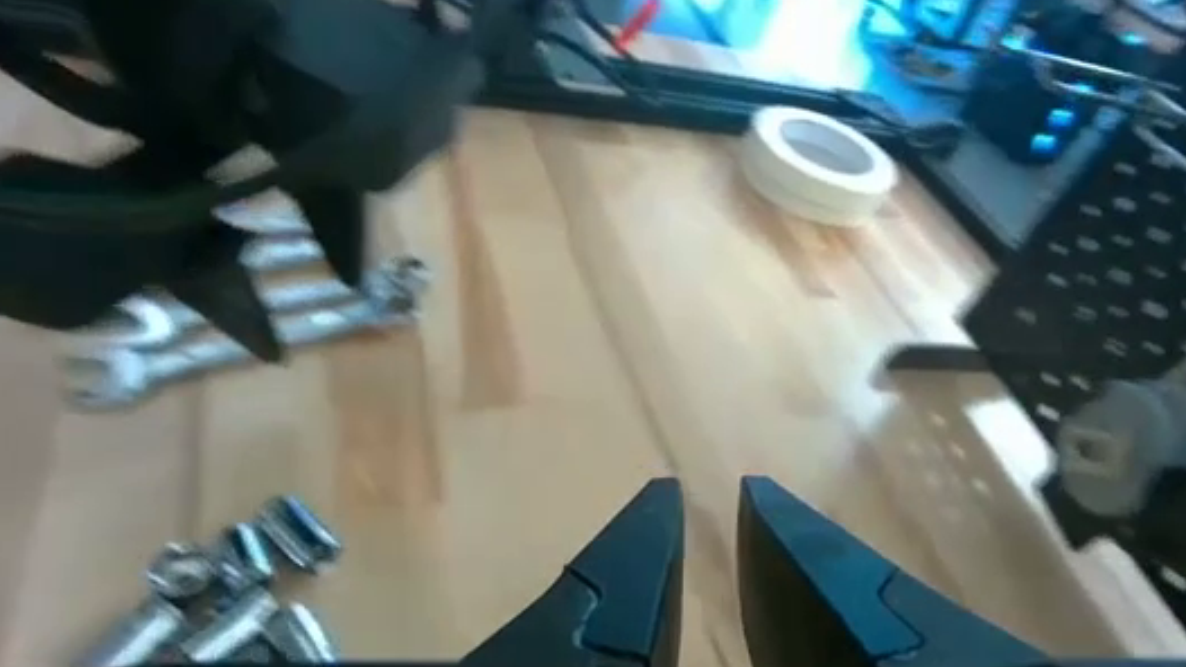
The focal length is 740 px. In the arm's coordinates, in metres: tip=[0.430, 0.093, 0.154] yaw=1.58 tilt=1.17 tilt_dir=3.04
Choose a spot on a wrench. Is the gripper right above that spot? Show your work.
Wrench: pixel (152, 321)
Spot straight below the gripper: below the image
Offset right in the image: about -0.190 m
Offset up in the image: about 0.171 m
Image right, in the arm's axes = (cos(yaw), sin(yaw)) = (cos(1.58), sin(1.58)) = (-0.009, 1.000)
Image up, in the arm's axes = (-sin(yaw), cos(yaw)) = (-1.000, -0.009)
Move = offset right * image right + offset up * image up = -0.190 * (-0.009, 1.000) + 0.171 * (-1.000, -0.009) = (-0.169, -0.192) m
Goal = tip + move = (0.430, 0.093) + (-0.169, -0.192) = (0.261, -0.099) m
Distance to move = sqrt((-0.169)^2 + (-0.192)^2) = 0.256 m
Lined up (within 0.02 m)? 0.256 >= 0.02, so no
